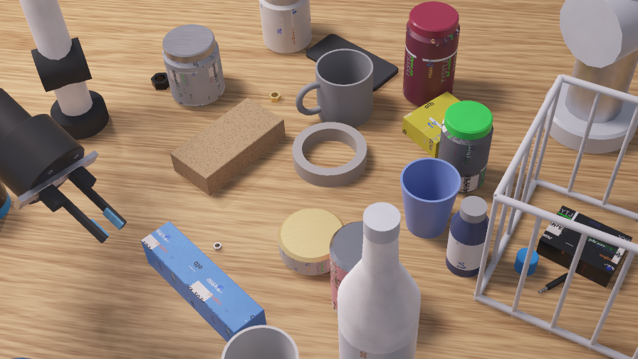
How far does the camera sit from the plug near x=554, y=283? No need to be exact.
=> around 92 cm
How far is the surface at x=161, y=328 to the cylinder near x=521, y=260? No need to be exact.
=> around 43 cm
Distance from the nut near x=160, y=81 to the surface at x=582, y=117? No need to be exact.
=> around 62 cm
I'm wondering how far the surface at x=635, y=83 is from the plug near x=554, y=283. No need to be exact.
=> around 41 cm
